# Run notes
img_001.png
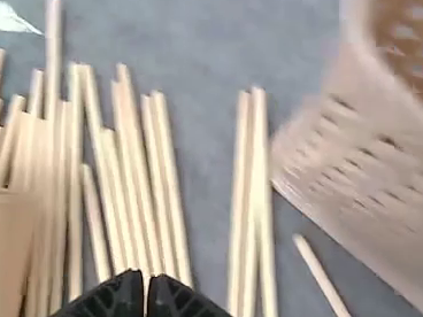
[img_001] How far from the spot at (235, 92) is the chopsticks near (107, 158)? 7.6 cm
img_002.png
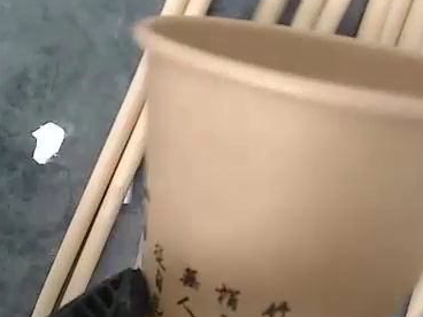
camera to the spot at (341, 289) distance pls 8.9 cm
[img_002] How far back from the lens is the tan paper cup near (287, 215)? 8.2 cm
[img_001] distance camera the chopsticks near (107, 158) 27.1 cm
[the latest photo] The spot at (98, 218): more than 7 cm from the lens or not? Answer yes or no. yes
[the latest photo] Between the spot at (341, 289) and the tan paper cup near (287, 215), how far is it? 1.9 cm
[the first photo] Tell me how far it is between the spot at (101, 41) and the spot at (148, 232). 10.9 cm
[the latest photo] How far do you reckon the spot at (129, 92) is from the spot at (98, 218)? 3.8 cm
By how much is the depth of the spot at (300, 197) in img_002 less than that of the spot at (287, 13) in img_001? 21.4 cm
